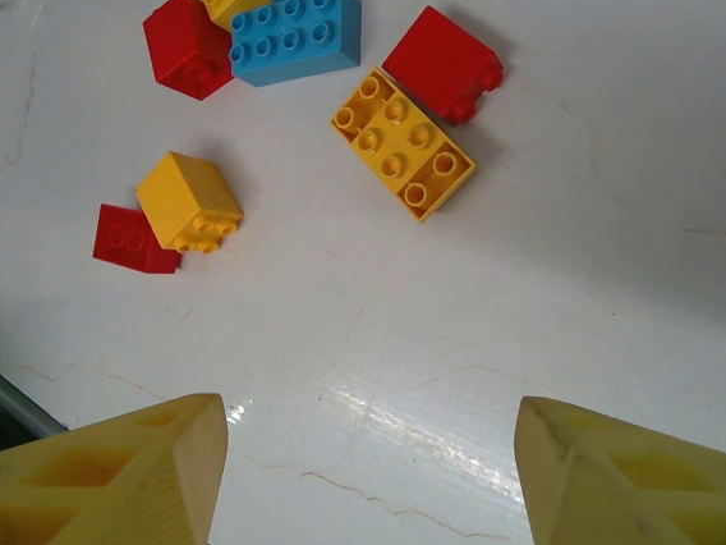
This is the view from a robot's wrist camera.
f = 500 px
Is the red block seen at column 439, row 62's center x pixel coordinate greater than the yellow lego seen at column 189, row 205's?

Yes

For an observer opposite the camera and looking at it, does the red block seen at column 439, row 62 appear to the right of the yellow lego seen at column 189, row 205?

No

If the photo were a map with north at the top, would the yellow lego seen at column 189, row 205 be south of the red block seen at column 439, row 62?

Yes

